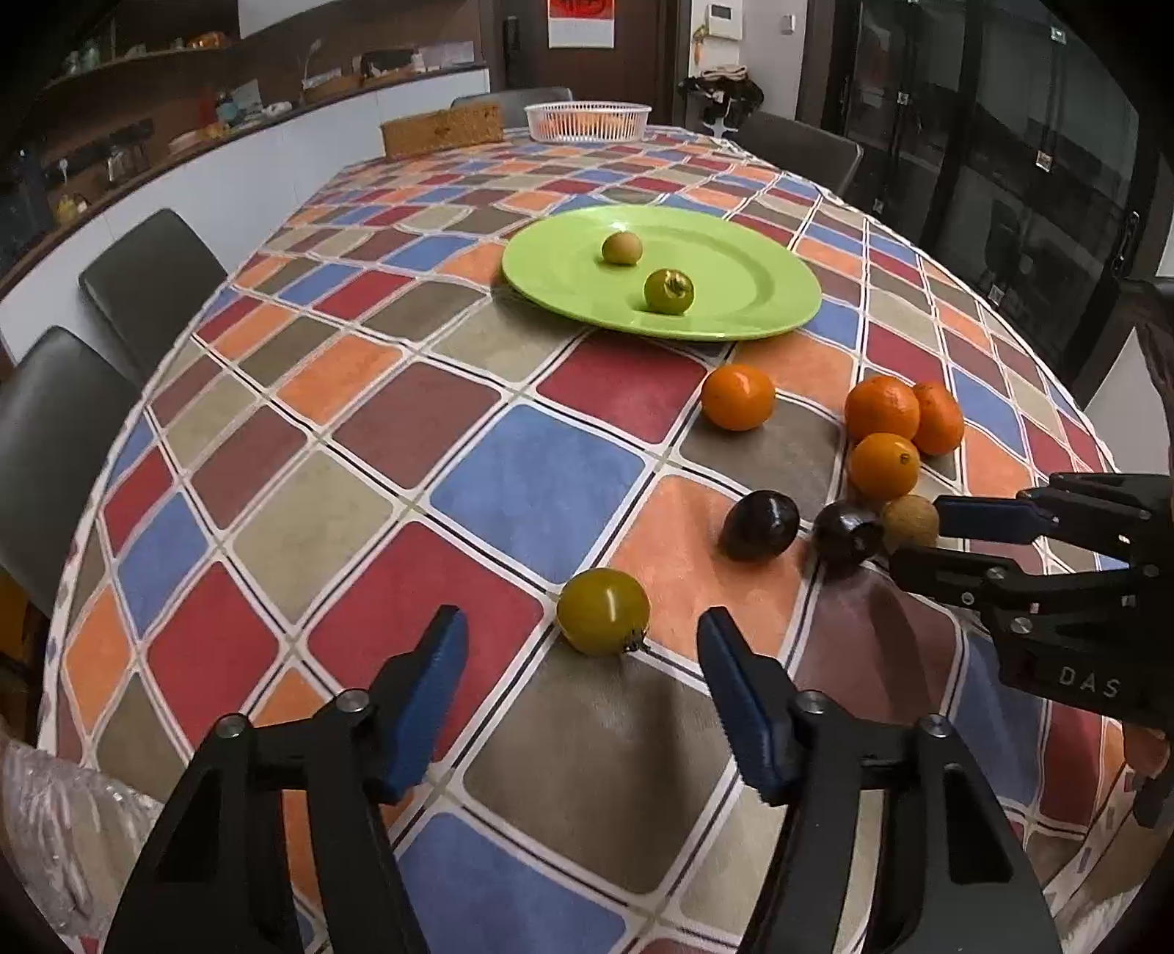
The yellow-green fruit at (602, 610) is approximately 28 mm in width.
The camera is separated from the yellow-green fruit at (602, 610) by 127 mm.
The camera is separated from the checked tablecloth at (529, 483) by 181 mm.
